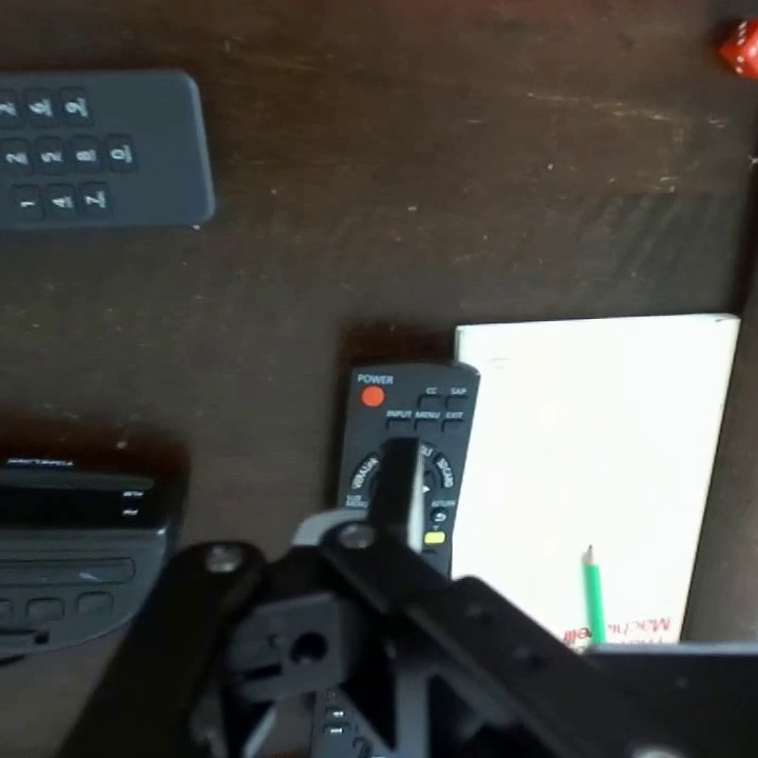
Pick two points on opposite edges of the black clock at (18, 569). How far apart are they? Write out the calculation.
True size ≈ 6.8 cm
Endpoints: (17, 457), (19, 654)
Size in pixels = √((19 − 17)² + (654 − 457)²) = 197 px
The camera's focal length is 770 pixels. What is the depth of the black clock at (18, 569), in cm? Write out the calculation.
Depth = focal length × true size ÷ size in pixels = 770 × 6.8 ÷ 197 = 26.6 cm
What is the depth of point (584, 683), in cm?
7.9
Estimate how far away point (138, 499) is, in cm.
27.8
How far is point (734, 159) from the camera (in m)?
0.304
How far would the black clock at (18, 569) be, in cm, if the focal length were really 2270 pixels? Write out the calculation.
Depth = focal length × true size ÷ size in pixels = 2270 × 6.8 ÷ 197 = 78.4 cm
